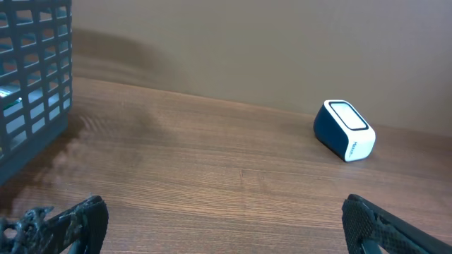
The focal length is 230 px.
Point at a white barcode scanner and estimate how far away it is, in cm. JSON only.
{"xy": [344, 131], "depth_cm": 45.3}
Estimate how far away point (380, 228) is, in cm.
7.2
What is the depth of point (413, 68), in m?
0.598
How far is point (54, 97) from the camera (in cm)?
34.0
